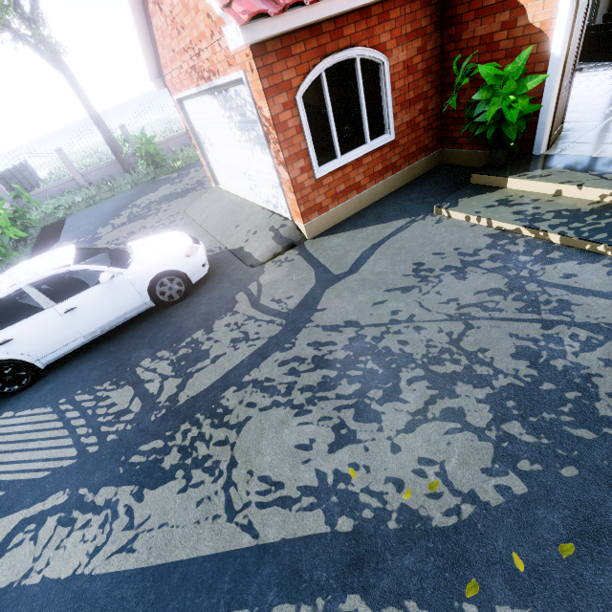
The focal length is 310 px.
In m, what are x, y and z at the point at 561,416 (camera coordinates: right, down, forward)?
(2.16, 0.93, 2.59)

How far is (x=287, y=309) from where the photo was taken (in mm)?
4699

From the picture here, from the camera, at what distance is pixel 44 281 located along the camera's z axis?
17.6ft

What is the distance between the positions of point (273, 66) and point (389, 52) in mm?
2339

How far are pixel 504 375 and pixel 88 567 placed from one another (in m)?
4.21

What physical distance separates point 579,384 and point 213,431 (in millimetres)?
3613

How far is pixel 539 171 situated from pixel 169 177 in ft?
49.8

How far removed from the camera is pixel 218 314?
16.8 ft

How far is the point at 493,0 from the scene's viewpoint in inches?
193

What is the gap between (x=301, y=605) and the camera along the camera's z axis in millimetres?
2146

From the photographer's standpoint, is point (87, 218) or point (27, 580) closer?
point (27, 580)

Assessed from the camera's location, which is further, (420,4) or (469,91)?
(469,91)

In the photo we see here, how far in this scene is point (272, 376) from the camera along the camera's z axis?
3785mm

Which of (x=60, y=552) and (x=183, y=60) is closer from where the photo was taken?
(x=60, y=552)

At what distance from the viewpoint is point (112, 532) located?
9.48 ft

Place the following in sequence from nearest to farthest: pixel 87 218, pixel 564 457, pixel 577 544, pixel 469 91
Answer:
pixel 577 544 < pixel 564 457 < pixel 469 91 < pixel 87 218

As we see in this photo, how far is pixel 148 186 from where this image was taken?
580 inches

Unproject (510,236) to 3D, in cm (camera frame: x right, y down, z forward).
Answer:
(304, -103, 455)

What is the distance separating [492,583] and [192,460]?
2.71 meters

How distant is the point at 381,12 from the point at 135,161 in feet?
55.3

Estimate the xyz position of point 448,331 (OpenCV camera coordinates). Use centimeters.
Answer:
(166, 30, 357)

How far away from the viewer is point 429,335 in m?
3.60

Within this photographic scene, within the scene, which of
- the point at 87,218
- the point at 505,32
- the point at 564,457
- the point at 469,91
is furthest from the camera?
the point at 87,218
